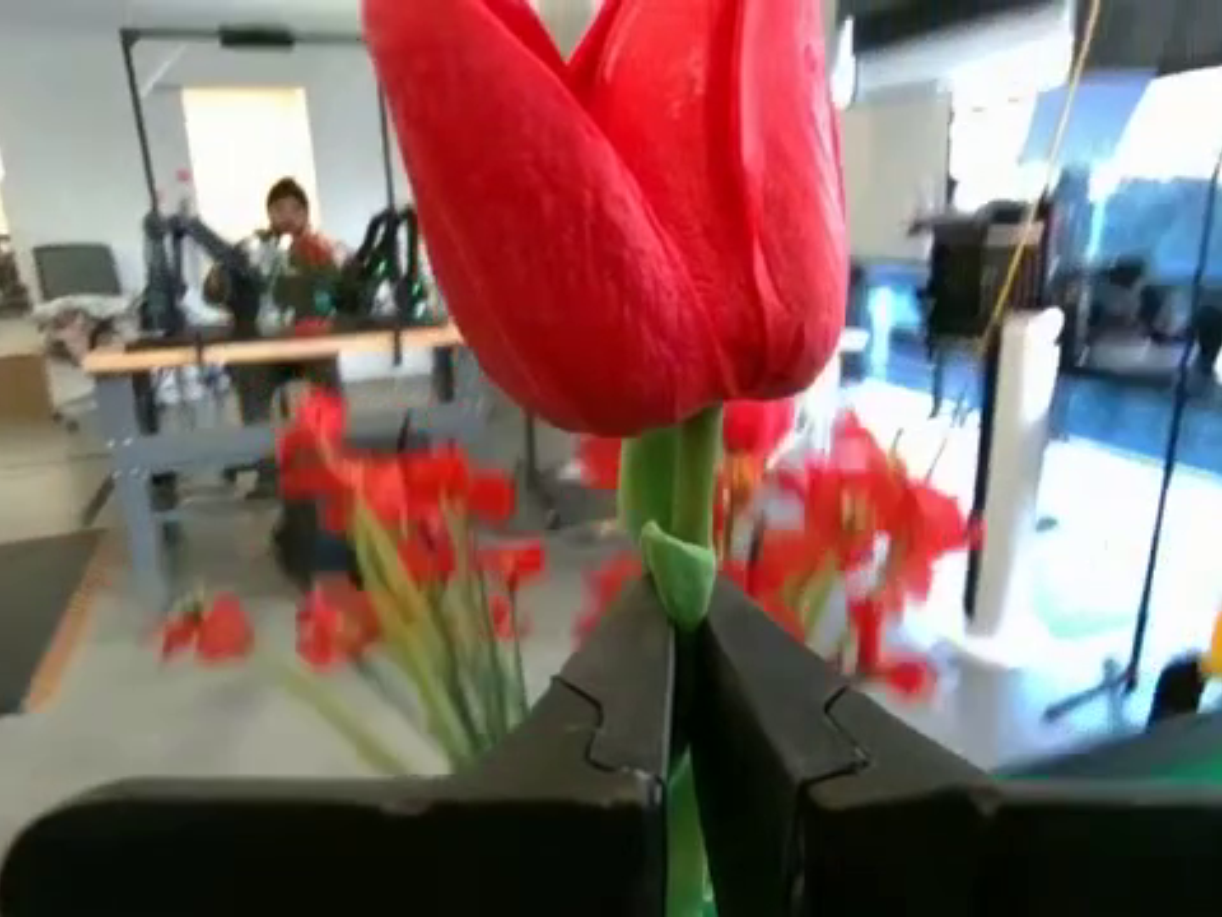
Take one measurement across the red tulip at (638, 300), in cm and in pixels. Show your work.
Real size ~ 4.6 cm
Edges: (446, 300), (843, 300)
Apparent size = 843 - 446 = 397 px
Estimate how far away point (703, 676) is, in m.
0.087
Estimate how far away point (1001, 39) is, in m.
3.581
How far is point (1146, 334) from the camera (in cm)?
238.6
